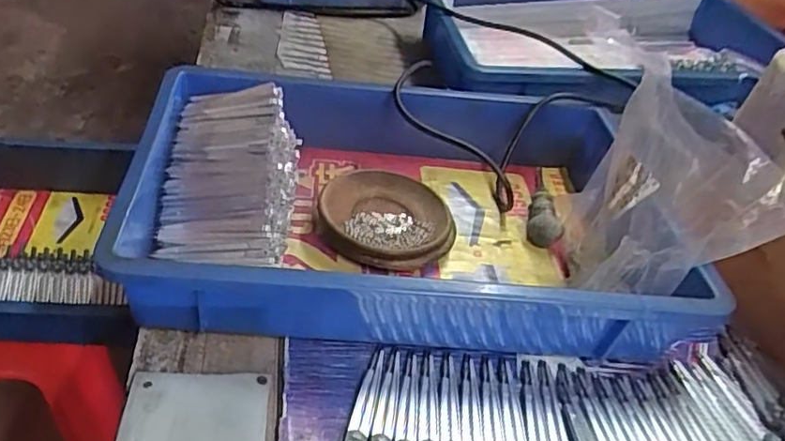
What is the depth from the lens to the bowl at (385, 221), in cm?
53.5
